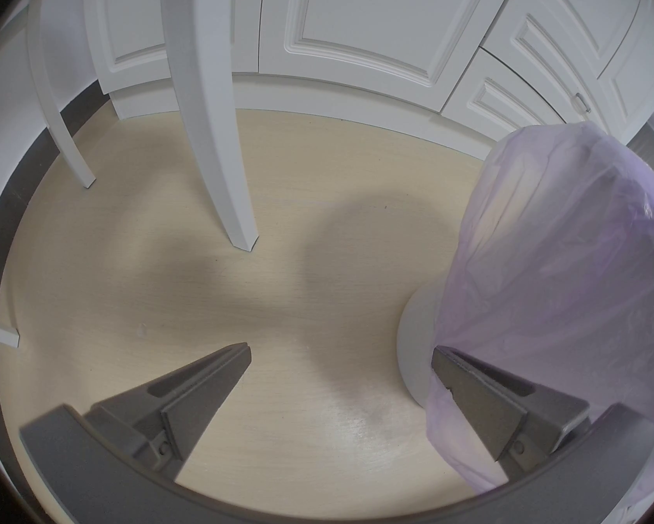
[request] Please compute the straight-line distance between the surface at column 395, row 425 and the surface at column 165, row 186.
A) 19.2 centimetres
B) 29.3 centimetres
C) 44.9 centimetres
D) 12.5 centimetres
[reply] C
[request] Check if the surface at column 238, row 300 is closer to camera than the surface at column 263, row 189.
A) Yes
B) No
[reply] A
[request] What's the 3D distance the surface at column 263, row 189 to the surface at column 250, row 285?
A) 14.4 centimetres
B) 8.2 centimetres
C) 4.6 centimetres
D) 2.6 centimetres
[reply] A
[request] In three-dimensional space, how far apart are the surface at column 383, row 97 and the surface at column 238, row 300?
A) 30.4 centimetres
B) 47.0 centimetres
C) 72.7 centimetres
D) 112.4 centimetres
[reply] B
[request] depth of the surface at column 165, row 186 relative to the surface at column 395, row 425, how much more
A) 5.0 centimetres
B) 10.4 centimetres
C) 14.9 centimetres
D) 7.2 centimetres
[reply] D
